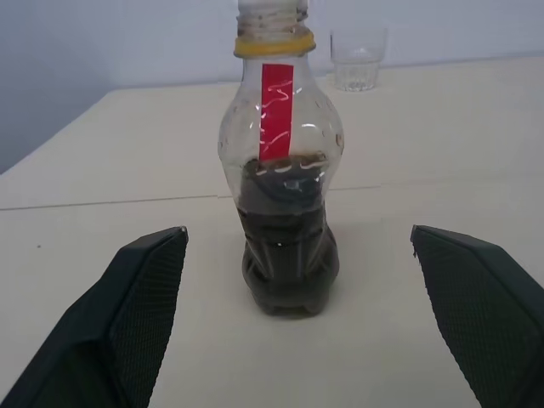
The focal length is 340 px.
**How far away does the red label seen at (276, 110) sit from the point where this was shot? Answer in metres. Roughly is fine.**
0.14 metres

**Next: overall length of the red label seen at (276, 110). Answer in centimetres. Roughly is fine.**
4 centimetres

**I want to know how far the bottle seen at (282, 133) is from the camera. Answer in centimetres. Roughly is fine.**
14 centimetres

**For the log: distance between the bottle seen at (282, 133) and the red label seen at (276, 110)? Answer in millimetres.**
10 millimetres

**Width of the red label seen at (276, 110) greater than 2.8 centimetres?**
No

